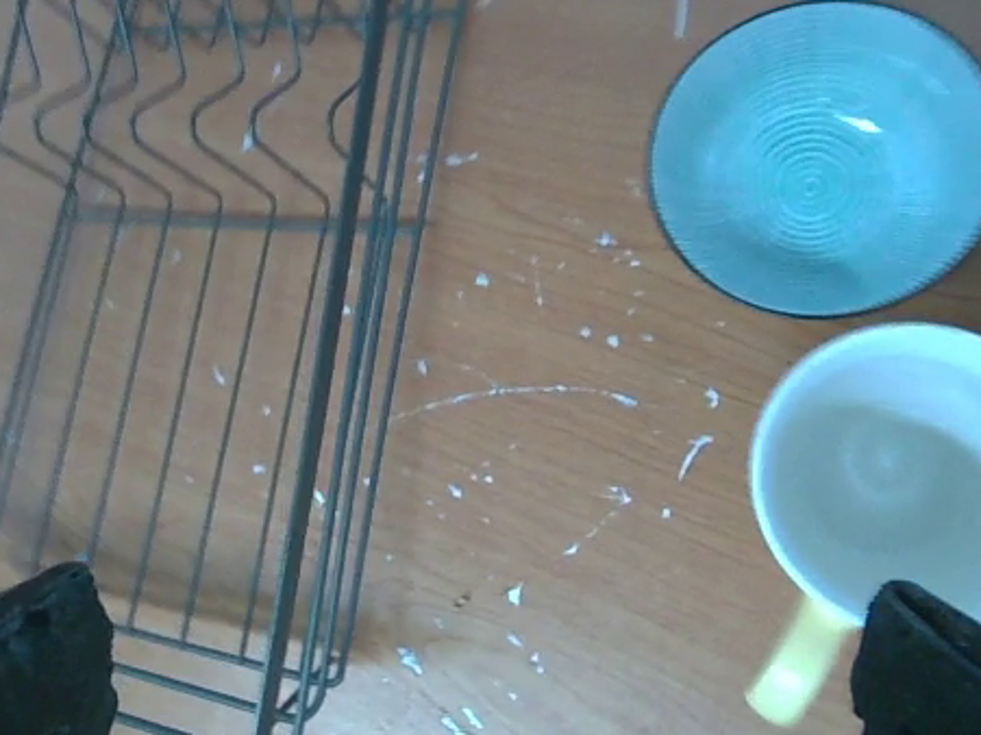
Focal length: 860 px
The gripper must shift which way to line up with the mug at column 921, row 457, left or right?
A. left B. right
B.
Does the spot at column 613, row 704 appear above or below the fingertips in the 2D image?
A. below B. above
A.
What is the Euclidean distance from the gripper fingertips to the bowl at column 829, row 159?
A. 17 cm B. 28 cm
B.
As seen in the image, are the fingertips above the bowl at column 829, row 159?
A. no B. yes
A.
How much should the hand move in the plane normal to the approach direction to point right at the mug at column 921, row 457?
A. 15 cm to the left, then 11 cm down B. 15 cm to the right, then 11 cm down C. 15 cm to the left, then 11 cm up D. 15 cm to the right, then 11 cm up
B.
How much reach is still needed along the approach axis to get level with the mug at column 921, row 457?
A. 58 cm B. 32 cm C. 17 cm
C.
